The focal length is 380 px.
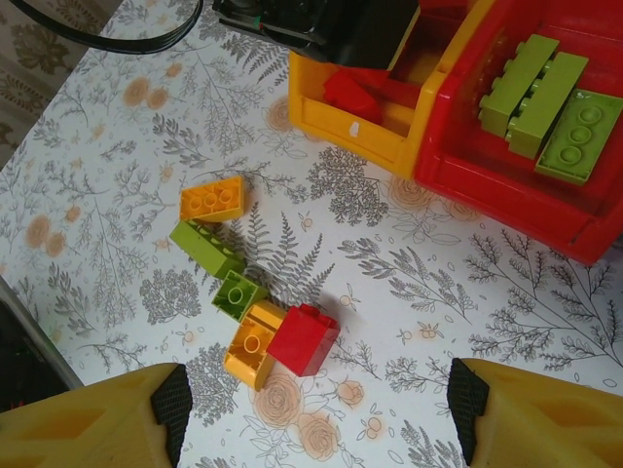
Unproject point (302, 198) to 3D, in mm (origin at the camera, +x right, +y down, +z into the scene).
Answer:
(-11, -31, 331)

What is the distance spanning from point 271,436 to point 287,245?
5.79 inches

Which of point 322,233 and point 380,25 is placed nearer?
point 380,25

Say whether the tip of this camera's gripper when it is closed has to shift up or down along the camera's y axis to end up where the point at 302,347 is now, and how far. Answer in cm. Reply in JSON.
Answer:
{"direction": "down", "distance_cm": 4.2}

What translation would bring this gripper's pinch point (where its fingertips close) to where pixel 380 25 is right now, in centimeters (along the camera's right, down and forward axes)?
(3.0, -13.5, 8.8)

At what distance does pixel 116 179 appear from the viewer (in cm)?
42.3

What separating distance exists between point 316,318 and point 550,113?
0.205m

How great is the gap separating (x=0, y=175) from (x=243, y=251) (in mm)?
412

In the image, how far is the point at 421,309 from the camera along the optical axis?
0.270 metres

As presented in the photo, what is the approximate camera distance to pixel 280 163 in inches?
13.78

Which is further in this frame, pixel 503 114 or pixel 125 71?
pixel 125 71

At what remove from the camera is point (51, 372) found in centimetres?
36.7

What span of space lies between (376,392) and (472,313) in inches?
3.39

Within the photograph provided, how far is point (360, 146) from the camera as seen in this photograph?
288 millimetres

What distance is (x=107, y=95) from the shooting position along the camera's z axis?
1.562 feet

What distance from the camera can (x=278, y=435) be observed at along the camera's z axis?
0.279 meters

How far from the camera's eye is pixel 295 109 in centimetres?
31.0

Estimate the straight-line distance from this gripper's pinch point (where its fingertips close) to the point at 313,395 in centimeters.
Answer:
20.3

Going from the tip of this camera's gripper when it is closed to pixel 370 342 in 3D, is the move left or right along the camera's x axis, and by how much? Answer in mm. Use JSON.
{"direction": "right", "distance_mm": 39}

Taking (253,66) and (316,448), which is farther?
(253,66)

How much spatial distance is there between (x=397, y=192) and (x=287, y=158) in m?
0.108

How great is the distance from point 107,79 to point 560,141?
510 millimetres

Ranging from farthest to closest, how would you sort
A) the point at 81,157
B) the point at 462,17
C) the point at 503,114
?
the point at 81,157
the point at 462,17
the point at 503,114

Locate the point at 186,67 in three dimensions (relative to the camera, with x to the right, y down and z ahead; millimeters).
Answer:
(-148, -191, 436)

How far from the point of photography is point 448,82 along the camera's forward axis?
22.7cm

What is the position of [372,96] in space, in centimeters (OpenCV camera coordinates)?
(4.8, -11.5, 31.6)

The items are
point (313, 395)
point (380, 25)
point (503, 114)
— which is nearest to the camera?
point (380, 25)
